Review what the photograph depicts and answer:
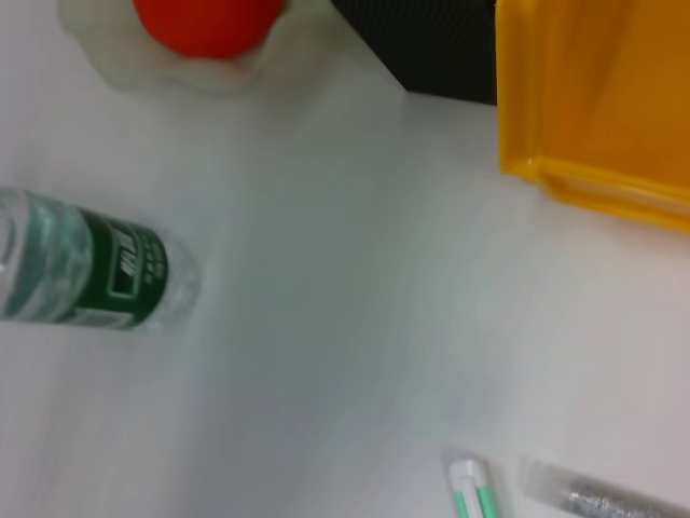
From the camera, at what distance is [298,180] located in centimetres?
35.8

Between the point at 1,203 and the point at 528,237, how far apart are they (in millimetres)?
229

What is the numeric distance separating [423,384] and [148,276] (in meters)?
0.15

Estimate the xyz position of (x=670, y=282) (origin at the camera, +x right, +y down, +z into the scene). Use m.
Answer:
(0.132, 0.009, 0.274)

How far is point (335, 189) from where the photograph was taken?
0.35 metres

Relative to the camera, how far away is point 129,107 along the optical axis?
41.9cm

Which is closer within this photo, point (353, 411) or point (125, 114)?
point (353, 411)

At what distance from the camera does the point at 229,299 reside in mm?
362

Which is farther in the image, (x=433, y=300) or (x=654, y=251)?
(x=433, y=300)

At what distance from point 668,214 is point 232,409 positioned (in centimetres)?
23.0

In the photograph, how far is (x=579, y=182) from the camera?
9.70 inches

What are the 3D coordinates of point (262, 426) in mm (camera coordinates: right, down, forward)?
(-46, 86, 339)

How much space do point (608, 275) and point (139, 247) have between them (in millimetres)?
224

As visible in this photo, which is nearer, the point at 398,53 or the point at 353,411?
the point at 398,53

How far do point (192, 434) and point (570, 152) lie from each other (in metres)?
0.24

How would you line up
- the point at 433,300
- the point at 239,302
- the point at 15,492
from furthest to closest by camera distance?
the point at 15,492 > the point at 239,302 > the point at 433,300

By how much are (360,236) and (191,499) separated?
165 mm

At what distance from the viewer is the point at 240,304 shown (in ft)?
1.18

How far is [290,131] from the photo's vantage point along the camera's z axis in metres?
0.37

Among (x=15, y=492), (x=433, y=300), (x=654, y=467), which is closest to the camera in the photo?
(x=654, y=467)

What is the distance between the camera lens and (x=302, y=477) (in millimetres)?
325

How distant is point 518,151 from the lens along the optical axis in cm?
24.2

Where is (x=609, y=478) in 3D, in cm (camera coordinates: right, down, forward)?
(10.6, 8.9, 27.1)
